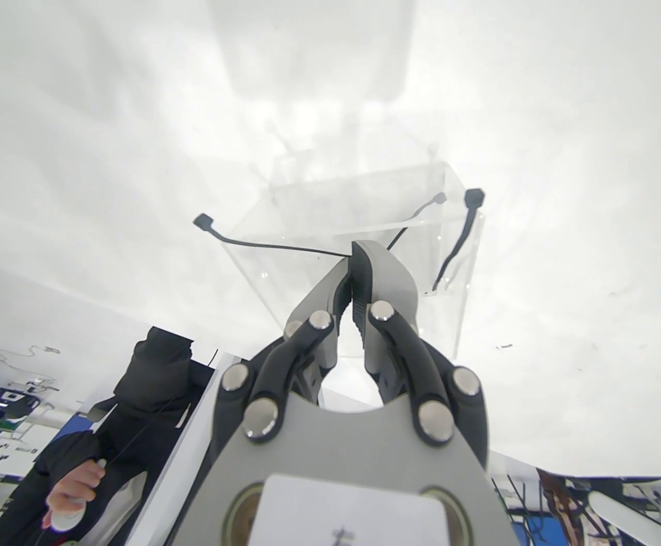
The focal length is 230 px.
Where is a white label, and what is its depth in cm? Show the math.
Pixel: (351, 522)
Edges: (257, 510), (444, 510)
Apparent size = 444 - 257 = 187 px
True size ~ 3.7 cm
Distance from the camera = focal length * true size / apparent size = 230 * 3.7 / 187 = 4.6 cm
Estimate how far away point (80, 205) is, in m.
0.137
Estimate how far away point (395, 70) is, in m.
0.083
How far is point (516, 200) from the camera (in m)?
0.109
